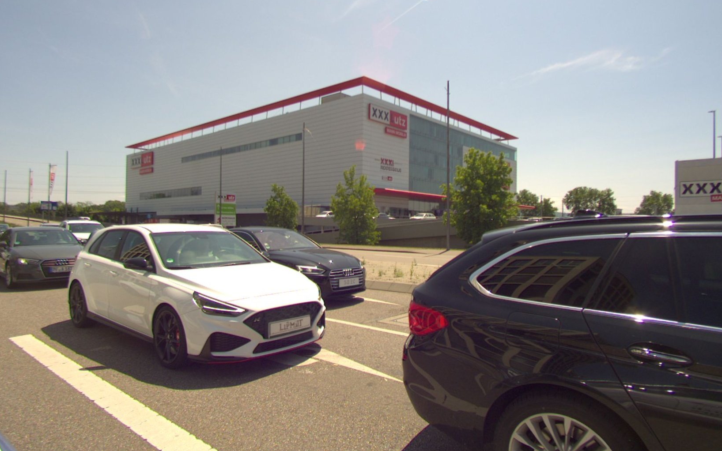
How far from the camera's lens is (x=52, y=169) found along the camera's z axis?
235 feet

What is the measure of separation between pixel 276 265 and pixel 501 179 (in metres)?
30.7

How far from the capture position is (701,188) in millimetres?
30516

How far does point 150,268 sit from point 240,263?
100 cm

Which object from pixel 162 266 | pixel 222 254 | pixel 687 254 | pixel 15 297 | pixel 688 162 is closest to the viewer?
pixel 687 254

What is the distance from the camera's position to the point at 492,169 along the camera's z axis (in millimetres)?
34531

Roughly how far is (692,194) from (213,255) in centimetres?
3468

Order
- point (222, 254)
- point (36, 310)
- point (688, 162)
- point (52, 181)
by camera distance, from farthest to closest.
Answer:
point (52, 181) > point (688, 162) > point (36, 310) > point (222, 254)

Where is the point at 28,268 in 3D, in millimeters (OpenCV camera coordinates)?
(-7334, 915, 9384)

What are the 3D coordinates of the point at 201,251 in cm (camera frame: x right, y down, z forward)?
(-226, 36, 613)

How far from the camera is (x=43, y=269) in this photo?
951cm

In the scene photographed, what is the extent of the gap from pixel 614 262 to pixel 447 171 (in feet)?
96.3

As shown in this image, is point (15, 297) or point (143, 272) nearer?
point (143, 272)

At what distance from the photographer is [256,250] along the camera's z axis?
588 cm

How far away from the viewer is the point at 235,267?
500cm

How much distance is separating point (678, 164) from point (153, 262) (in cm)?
3617

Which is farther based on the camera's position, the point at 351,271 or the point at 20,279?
the point at 20,279

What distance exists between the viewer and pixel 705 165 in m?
30.4

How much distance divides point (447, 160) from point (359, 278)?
2434 centimetres

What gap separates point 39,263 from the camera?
953 centimetres

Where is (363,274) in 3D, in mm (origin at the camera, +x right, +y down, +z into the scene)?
(32, 864, 7990)

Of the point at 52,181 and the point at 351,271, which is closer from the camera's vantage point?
the point at 351,271

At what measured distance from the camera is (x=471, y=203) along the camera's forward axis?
34.6 m
